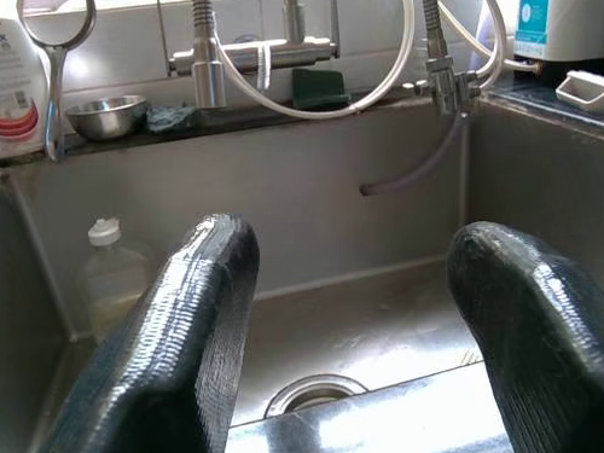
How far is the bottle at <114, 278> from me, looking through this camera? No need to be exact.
50 centimeters
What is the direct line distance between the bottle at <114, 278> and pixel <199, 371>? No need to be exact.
48 centimeters
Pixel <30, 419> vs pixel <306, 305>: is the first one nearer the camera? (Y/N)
Y
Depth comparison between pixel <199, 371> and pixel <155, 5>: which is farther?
pixel <155, 5>
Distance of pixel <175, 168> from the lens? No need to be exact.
55 centimeters
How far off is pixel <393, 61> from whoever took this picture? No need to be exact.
59 centimeters
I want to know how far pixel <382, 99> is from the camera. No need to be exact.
57 centimeters
